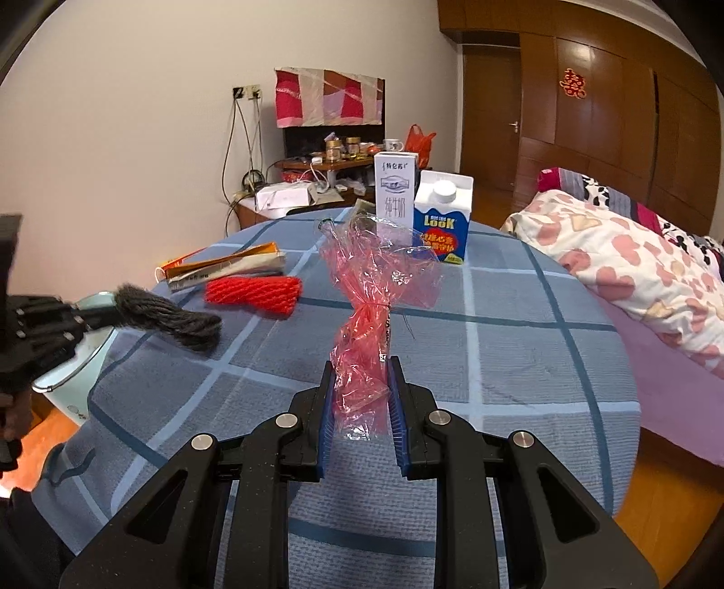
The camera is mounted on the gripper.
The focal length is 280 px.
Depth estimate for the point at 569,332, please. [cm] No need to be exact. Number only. 22
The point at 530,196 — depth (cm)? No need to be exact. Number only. 264
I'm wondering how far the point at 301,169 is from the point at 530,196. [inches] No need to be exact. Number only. 104
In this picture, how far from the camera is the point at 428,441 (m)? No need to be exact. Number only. 0.07
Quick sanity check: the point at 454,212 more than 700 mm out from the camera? No.
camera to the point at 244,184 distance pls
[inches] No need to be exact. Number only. 55
